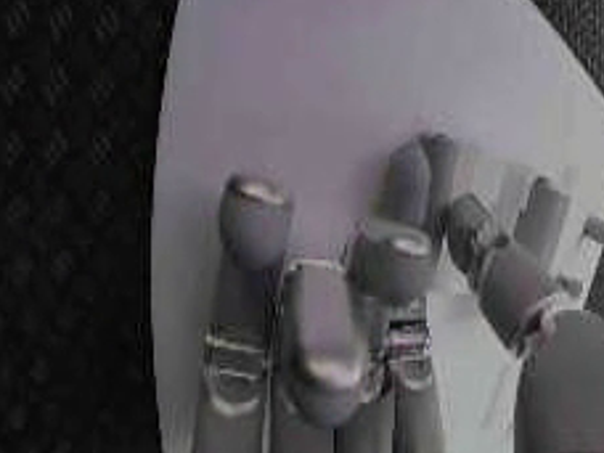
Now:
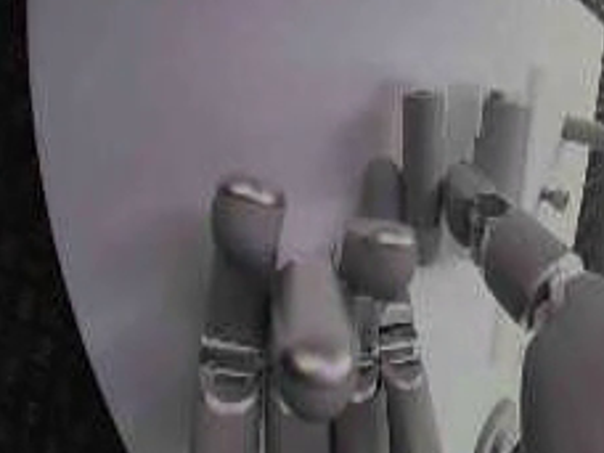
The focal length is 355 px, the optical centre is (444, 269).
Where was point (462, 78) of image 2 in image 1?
[506, 150]
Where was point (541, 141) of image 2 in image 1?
[561, 229]
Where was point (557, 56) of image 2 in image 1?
[585, 155]
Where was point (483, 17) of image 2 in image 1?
[532, 101]
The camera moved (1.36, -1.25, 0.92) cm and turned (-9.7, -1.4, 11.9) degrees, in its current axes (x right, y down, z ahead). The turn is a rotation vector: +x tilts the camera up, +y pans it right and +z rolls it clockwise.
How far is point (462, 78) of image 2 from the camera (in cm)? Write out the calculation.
Same point in image 1: (506, 150)
Lens distortion: too large to triangulate
Estimated depth ≈ 15.7 cm
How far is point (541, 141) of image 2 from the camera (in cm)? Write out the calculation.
Same point in image 1: (561, 229)
Lens distortion: too large to triangulate
Estimated depth ≈ 22.7 cm
